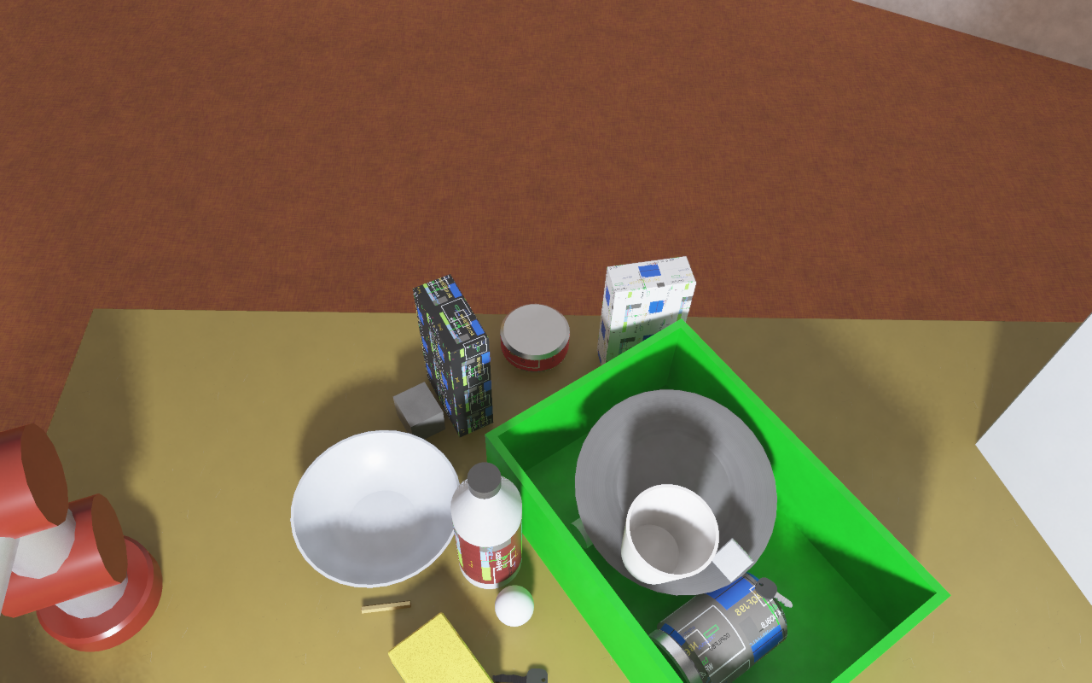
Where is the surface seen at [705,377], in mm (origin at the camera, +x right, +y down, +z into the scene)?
(178, 40, 962)

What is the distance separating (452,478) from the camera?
92.8 cm

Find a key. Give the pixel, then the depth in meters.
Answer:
(770, 591), 0.821 meters

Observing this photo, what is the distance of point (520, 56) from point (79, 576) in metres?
2.22

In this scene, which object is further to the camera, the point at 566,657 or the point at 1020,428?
the point at 1020,428

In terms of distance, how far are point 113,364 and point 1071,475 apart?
1.08m

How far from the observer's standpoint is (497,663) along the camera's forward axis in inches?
33.90

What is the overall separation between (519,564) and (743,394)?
29.5 centimetres

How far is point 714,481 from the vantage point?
883 mm

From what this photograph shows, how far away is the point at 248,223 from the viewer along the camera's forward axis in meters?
2.25

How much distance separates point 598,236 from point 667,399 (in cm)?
139.1

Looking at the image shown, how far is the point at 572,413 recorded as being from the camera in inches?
37.24

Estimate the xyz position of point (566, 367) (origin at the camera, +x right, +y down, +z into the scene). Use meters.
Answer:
(0.026, 0.032, 1.067)

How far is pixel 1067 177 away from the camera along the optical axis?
2419 millimetres

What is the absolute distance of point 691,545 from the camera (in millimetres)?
819

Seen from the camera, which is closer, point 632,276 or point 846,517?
point 846,517

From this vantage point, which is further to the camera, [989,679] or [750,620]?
[989,679]

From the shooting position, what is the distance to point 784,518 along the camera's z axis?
954 millimetres

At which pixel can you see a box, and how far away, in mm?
[455, 354], 871 mm
